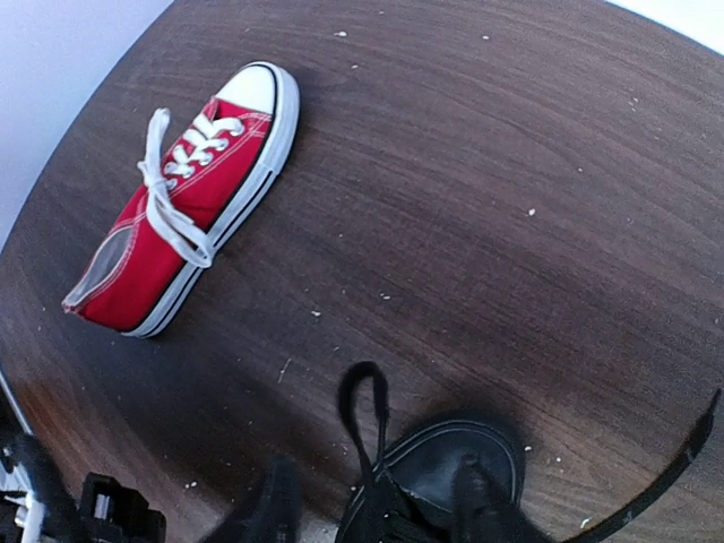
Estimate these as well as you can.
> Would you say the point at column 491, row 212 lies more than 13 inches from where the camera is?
No.
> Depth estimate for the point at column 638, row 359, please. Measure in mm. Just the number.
196
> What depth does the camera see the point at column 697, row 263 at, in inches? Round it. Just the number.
8
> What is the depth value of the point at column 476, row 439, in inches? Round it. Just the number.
7
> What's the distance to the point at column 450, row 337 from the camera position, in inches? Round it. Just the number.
9
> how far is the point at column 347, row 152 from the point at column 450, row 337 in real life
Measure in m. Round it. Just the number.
0.16
